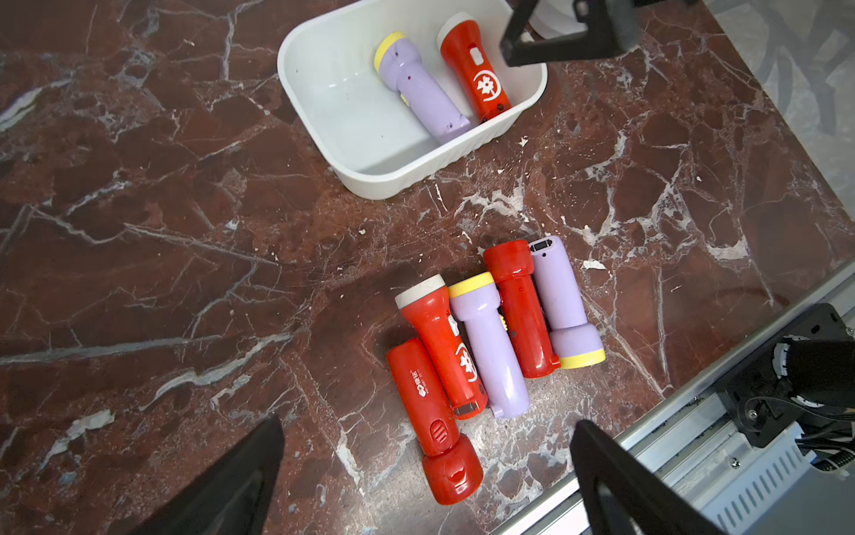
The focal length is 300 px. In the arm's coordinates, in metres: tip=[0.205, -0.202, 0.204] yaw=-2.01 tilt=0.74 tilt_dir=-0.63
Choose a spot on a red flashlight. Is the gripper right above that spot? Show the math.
Red flashlight: at (509, 261)
Where the gripper would land: (389, 378)
Error right in the picture ≈ 0.108 m
Error up in the picture ≈ 0.100 m
Picture right, in the arm's axes = (cos(yaw), sin(yaw)) = (cos(-2.01), sin(-2.01)) = (-0.425, -0.905)
Picture up, in the arm's axes = (-sin(yaw), cos(yaw)) = (0.905, -0.425)
Move = error right * picture right + error up * picture up = 0.108 * (-0.425, -0.905) + 0.100 * (0.905, -0.425) = (0.045, -0.140) m
Goal = tip + move = (0.205, -0.202) + (0.045, -0.140) = (0.250, -0.342) m
Distance to move = sqrt(0.045^2 + (-0.140)^2) = 0.147 m
Lined up (within 0.02 m)? 0.147 >= 0.02, so no
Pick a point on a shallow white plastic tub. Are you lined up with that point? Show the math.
Shallow white plastic tub: at (375, 143)
Where the gripper would land: (389, 378)
Error right in the picture ≈ -0.022 m
Error up in the picture ≈ 0.230 m
Picture right, in the arm's axes = (cos(yaw), sin(yaw)) = (cos(-2.01), sin(-2.01)) = (-0.425, -0.905)
Picture up, in the arm's axes = (-sin(yaw), cos(yaw)) = (0.905, -0.425)
Move = error right * picture right + error up * picture up = -0.022 * (-0.425, -0.905) + 0.230 * (0.905, -0.425) = (0.217, -0.078) m
Goal = tip + move = (0.205, -0.202) + (0.217, -0.078) = (0.422, -0.280) m
Distance to move = sqrt(0.217^2 + (-0.078)^2) = 0.231 m
Lined up (within 0.02 m)? 0.231 >= 0.02, so no
